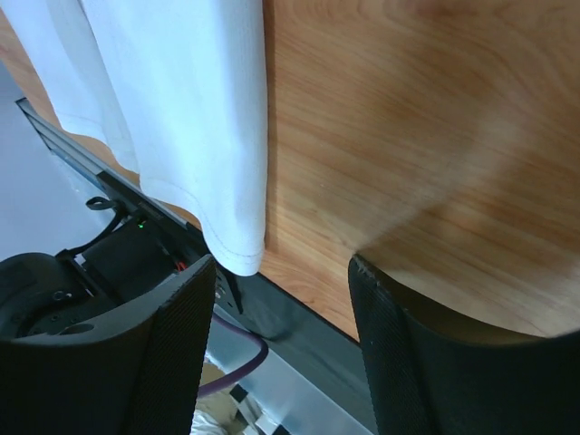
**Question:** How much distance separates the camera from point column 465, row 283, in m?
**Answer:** 0.112

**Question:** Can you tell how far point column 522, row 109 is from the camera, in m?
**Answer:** 0.071

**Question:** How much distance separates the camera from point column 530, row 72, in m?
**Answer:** 0.066

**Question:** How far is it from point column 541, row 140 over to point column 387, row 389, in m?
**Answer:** 0.073

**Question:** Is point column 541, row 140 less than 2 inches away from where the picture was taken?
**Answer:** No

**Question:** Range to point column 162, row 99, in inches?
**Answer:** 6.6

